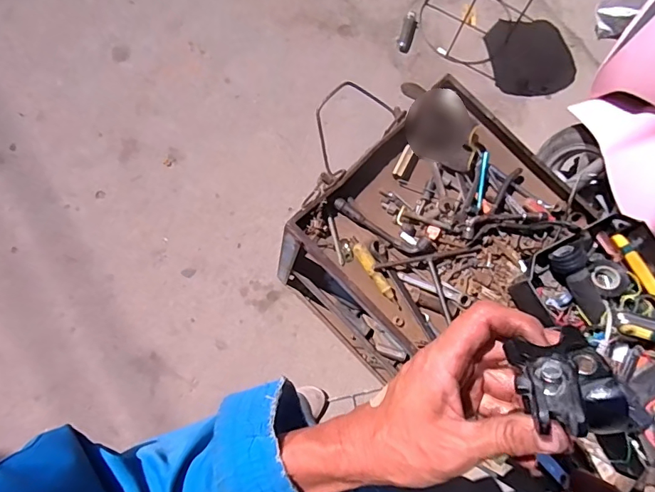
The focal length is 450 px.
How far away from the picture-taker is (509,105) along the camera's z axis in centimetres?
157.2

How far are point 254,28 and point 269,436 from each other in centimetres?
156.6

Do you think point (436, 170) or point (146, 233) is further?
point (146, 233)

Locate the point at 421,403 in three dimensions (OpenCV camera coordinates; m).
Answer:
(0.058, 0.097, 0.282)

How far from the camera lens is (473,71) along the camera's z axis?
63.09 inches

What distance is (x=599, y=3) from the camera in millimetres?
1598

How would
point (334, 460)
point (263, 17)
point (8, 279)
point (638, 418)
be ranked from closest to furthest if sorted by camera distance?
point (334, 460), point (638, 418), point (8, 279), point (263, 17)

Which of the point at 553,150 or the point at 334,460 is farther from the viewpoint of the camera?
the point at 553,150

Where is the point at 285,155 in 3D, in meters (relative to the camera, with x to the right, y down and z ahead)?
(-0.136, -0.294, 1.459)

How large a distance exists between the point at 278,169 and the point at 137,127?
48.8 cm

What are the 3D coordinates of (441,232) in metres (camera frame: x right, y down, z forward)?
(0.187, -0.022, 0.757)

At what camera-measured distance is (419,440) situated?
0.909 feet

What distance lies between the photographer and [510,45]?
1.605m

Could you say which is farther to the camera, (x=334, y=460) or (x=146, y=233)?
(x=146, y=233)

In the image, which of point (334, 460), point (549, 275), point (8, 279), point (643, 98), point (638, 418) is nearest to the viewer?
point (334, 460)

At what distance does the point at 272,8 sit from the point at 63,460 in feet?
5.391

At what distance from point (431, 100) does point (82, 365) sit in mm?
1136

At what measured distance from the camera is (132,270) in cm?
132.8

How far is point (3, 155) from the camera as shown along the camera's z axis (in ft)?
4.490

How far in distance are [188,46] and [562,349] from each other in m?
1.596

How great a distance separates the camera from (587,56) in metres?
1.609

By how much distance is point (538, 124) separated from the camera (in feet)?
5.055

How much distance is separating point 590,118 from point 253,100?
0.995 metres
